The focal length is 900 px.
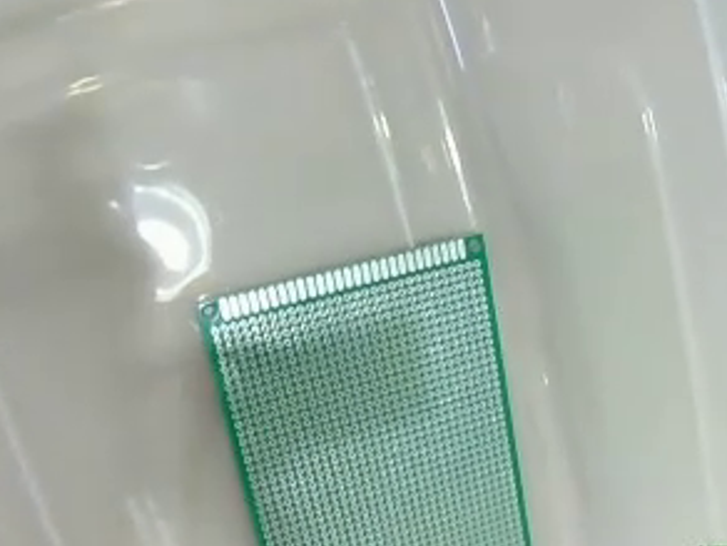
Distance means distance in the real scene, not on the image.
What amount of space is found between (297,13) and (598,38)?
78mm

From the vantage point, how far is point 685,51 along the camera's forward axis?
173 millimetres

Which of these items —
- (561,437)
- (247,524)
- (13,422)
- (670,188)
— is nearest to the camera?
(670,188)

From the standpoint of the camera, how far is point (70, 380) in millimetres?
223

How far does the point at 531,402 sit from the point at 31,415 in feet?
0.47

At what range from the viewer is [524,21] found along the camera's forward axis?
227mm

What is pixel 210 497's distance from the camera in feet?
0.78

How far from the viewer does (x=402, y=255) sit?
0.24m

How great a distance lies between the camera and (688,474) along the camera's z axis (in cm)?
22.4

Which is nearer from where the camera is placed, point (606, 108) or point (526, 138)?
point (606, 108)

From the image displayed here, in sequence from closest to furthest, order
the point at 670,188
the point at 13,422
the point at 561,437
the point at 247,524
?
the point at 670,188 → the point at 13,422 → the point at 247,524 → the point at 561,437

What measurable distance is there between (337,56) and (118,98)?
5.8 centimetres

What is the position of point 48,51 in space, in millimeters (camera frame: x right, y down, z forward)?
(-78, -55, 210)

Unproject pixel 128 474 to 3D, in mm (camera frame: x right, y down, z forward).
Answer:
(-63, 53, 231)

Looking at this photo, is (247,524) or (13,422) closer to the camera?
(13,422)

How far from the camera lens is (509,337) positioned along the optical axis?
260 millimetres

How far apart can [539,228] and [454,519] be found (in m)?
0.09

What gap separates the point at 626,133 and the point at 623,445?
107 millimetres

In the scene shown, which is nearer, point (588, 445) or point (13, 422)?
point (13, 422)

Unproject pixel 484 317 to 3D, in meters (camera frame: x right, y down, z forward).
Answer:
(0.034, 0.013, 0.255)

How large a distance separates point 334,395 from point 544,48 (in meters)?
0.11

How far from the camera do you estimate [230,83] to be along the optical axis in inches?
8.85

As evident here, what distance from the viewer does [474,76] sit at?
0.804 ft
